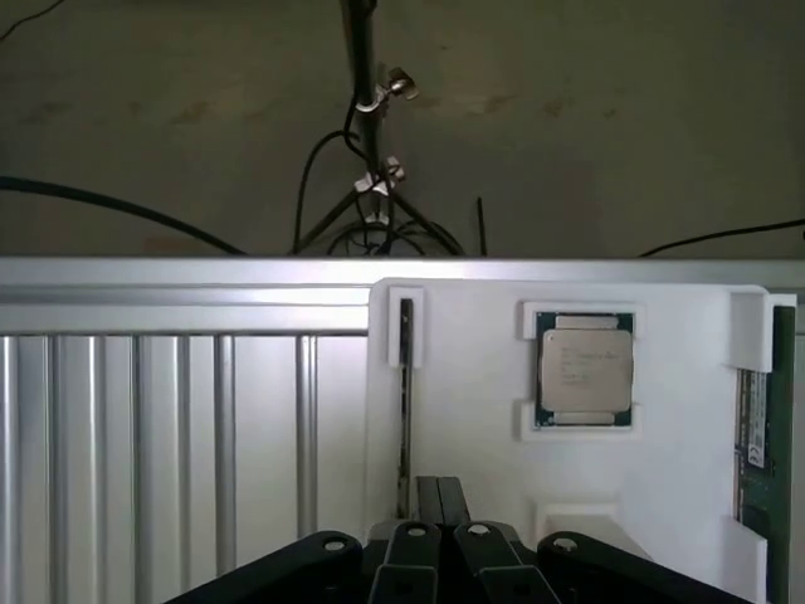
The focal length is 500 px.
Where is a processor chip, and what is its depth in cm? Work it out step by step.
Position in the image: (585, 361)
Edges: (583, 425), (585, 315)
Apparent size = sqrt((585 - 583)**2 + (425 - 315)**2) = 110 px
True size ~ 5.0 cm
Distance from the camera = focal length * true size / apparent size = 500 * 5.0 / 110 = 22.7 cm
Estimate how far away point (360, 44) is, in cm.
31.1
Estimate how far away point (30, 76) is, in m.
1.068
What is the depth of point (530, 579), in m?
0.085
